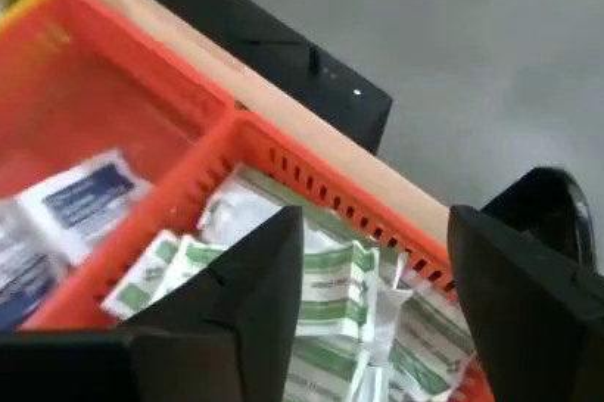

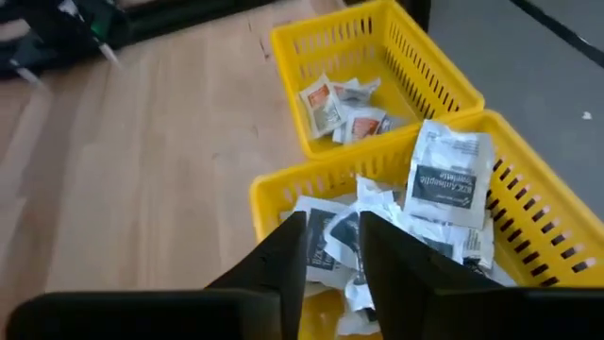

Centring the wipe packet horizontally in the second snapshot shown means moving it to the left.
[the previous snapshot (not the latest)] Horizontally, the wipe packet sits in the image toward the left.
